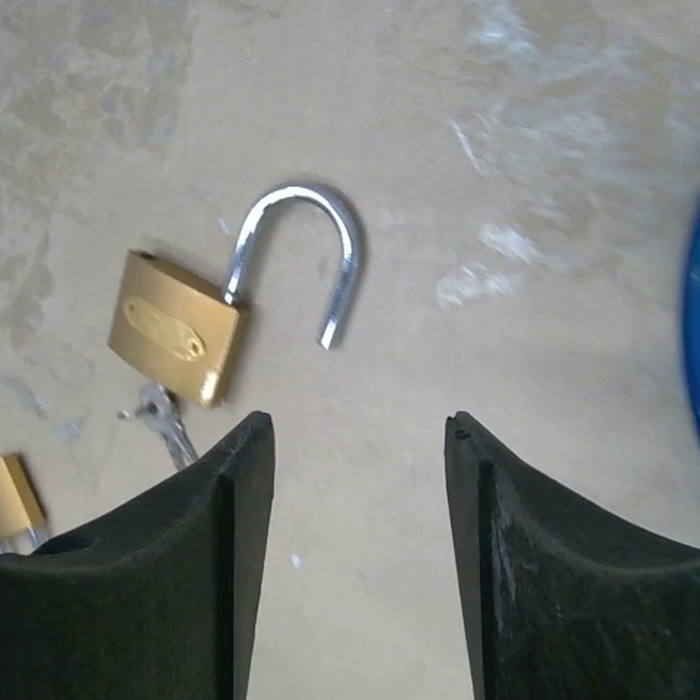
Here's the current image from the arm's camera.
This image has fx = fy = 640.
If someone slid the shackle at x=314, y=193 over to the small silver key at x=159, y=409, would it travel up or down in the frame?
down
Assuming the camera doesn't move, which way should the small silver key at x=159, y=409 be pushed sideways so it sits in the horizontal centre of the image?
right
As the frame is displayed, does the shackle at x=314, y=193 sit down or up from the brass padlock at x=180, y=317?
up
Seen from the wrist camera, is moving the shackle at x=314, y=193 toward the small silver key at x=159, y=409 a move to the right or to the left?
left
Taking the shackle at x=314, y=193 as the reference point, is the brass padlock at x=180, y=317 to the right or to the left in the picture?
left
